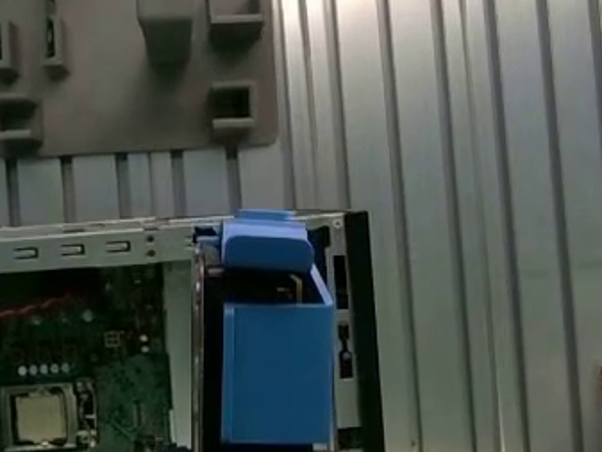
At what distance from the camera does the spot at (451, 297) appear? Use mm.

537

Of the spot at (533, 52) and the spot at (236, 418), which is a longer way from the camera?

spot at (533, 52)

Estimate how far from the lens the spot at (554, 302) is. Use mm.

550

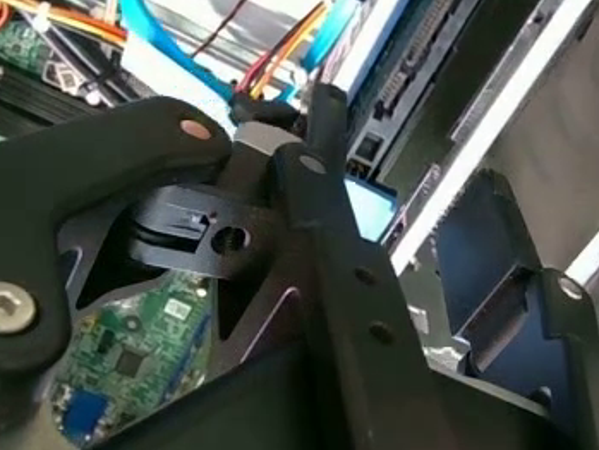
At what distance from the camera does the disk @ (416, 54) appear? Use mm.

166

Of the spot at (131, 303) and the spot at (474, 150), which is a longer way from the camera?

spot at (131, 303)

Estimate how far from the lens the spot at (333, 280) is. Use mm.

87

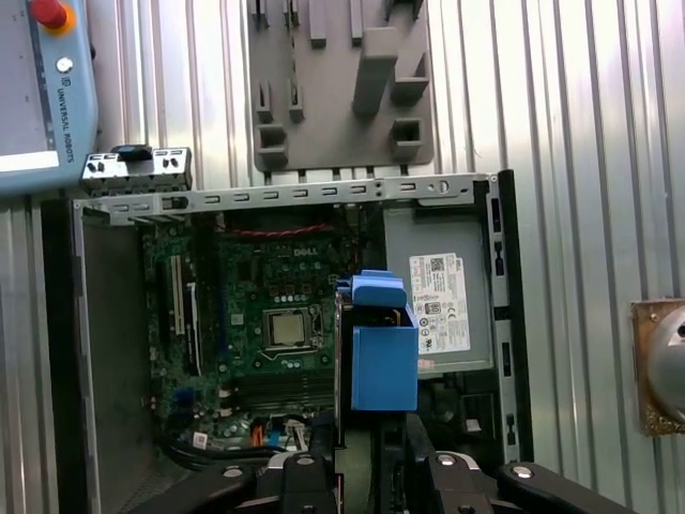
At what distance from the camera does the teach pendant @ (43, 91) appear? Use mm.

450

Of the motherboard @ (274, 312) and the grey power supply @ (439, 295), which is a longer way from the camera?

motherboard

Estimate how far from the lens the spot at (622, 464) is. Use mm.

498

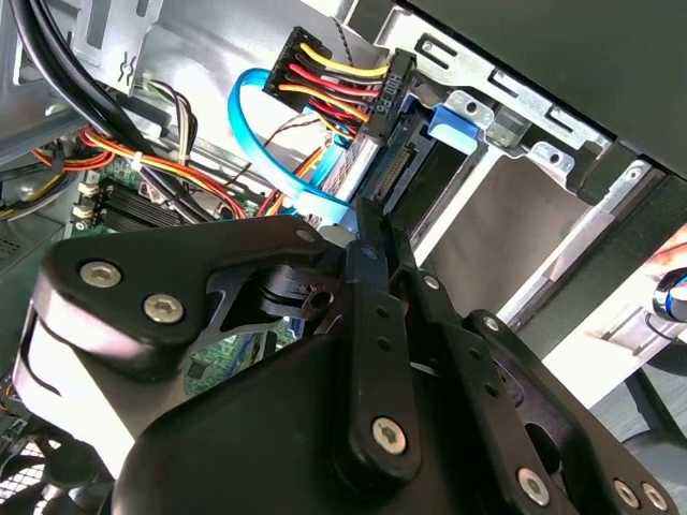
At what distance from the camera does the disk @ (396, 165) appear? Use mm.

157

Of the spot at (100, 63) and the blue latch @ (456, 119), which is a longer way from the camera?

spot at (100, 63)

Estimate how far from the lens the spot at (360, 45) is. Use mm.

267

